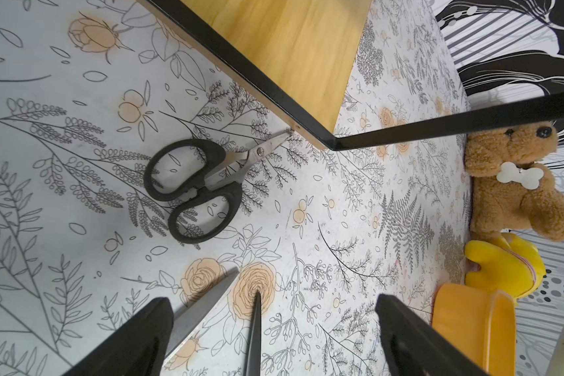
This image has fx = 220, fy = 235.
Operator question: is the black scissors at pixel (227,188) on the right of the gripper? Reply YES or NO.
NO
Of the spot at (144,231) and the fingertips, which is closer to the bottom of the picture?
the fingertips
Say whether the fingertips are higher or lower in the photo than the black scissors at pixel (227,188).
lower
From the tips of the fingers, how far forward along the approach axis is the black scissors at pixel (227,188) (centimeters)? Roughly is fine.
7 cm
